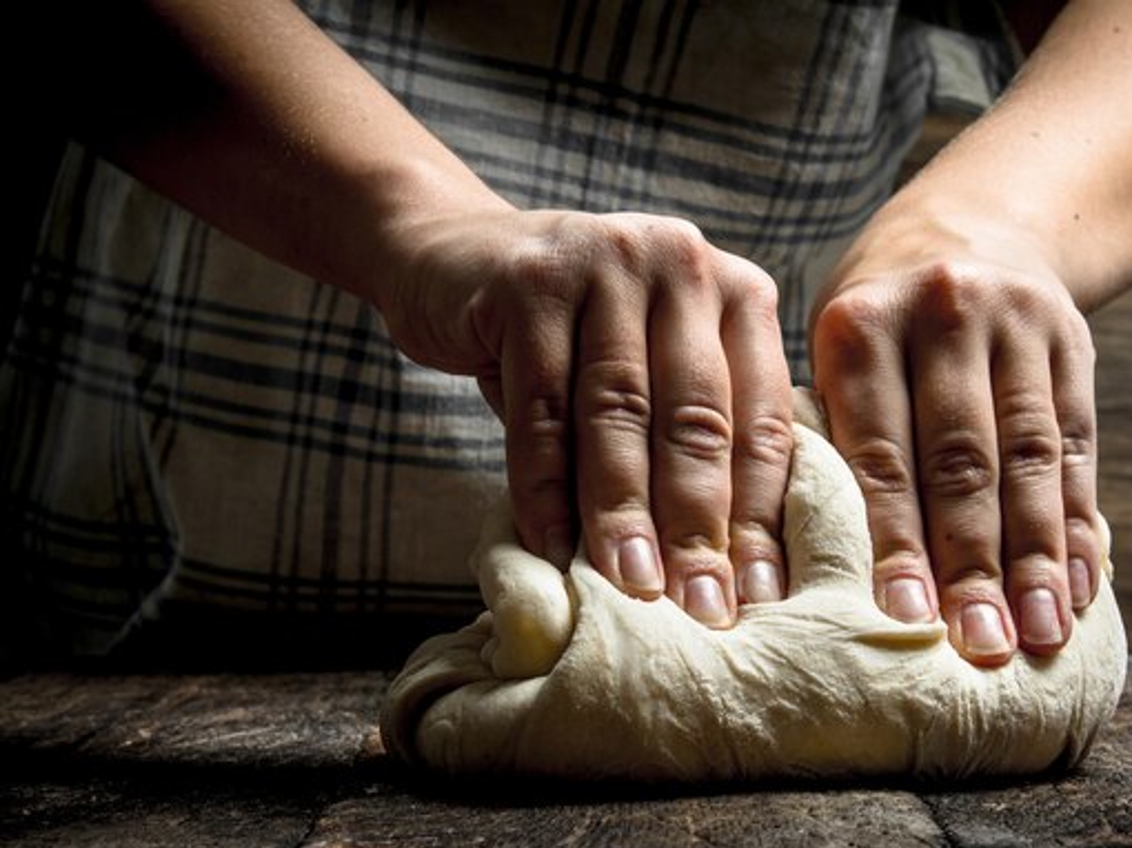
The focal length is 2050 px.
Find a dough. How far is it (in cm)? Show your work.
Position in the image: (742, 678)
Edge pixels: (402, 671), (1122, 671)
Apparent size = 1122 - 402 = 720 px
Actual size ≈ 20.5 cm
Depth = focal length * actual size / apparent size = 2050 * 20.5 / 720 = 58.4 cm
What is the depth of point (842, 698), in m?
0.581
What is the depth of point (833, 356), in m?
0.638
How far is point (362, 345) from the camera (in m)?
0.823
